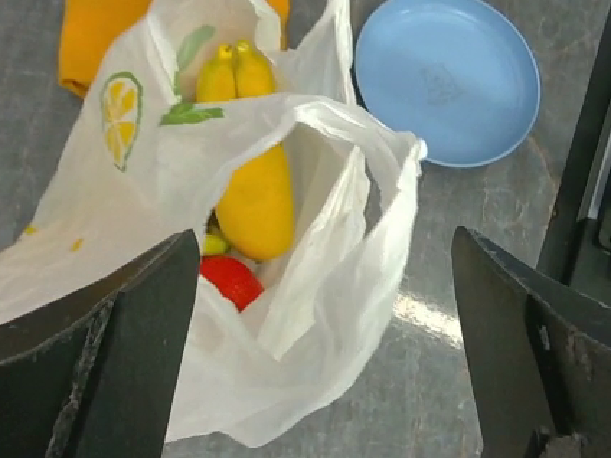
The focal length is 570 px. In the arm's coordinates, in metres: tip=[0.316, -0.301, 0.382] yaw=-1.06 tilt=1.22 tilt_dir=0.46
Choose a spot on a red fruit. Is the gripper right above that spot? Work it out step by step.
Red fruit: at (232, 278)
Where the gripper would land: (267, 332)
Gap right in the image ≈ -0.030 m
Gap up in the image ≈ 0.034 m
Image right, in the arm's axes = (cos(yaw), sin(yaw)) = (cos(-1.06), sin(-1.06)) = (0.489, -0.872)
Image up, in the arm's axes = (-sin(yaw), cos(yaw)) = (0.872, 0.489)
Move = gap right × image right + gap up × image up = -0.030 × (0.489, -0.872) + 0.034 × (0.872, 0.489) = (0.015, 0.043) m
Target = tip + move = (0.316, -0.301) + (0.015, 0.043) = (0.331, -0.258) m
Distance to move = √(0.015² + 0.043²) = 0.046 m
Lined up (within 0.02 m)? 0.046 ≥ 0.02, so no
